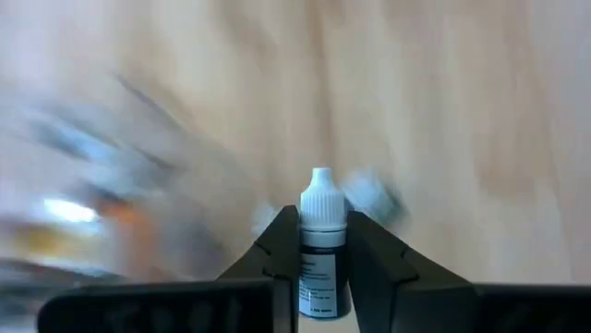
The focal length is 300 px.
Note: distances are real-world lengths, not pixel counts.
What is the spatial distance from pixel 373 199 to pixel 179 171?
5.89 inches

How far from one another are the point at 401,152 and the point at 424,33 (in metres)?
0.085

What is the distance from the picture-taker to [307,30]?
0.225 metres

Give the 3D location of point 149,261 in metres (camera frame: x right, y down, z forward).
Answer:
(-0.117, 0.072, 0.233)

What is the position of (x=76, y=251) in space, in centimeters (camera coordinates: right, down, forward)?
(-18.7, 6.8, 24.9)

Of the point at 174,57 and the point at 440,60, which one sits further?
the point at 174,57

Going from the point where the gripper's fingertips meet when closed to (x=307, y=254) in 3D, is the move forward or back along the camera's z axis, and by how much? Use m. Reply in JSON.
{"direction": "back", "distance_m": 0.040}

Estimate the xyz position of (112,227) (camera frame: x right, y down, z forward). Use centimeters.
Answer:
(-15.3, 4.7, 24.3)

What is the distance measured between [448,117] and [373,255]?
0.530ft

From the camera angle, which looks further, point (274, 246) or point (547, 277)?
point (547, 277)

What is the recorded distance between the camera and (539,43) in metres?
0.190

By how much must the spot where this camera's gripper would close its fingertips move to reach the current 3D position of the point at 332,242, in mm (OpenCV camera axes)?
(0, 2, -23)

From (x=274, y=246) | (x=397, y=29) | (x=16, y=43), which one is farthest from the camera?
(x=16, y=43)

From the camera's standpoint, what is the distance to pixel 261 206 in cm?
21.8

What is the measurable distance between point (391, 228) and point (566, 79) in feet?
0.470

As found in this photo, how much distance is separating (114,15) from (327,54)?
7.86 inches

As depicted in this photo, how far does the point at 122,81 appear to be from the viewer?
10.09 inches

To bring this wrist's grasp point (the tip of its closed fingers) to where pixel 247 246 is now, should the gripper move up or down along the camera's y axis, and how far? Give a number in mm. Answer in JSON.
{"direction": "down", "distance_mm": 37}

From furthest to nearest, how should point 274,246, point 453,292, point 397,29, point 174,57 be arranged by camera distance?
point 174,57
point 397,29
point 274,246
point 453,292

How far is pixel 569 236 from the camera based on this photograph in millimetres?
176

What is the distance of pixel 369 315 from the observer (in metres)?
0.068

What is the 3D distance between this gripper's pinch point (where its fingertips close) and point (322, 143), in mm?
111

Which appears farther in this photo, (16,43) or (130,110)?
(16,43)

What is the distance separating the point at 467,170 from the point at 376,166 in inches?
2.26

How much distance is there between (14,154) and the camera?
0.273 meters

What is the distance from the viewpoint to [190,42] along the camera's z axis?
0.806 ft

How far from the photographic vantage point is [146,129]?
0.246 metres
